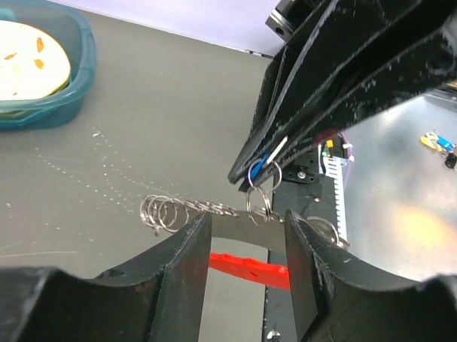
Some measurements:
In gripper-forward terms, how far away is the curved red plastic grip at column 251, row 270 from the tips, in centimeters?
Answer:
Approximately 0.7 cm.
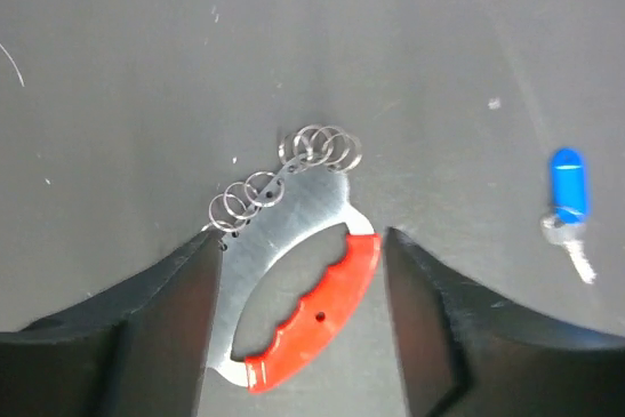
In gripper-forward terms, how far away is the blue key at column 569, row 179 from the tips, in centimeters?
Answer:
Approximately 11.0 cm.
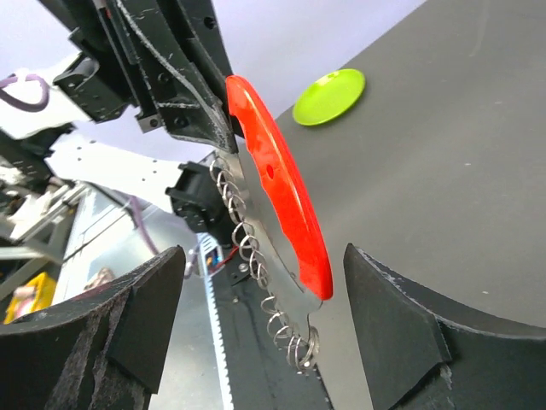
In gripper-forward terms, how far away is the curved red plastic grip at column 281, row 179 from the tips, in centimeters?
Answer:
Approximately 1.7 cm.
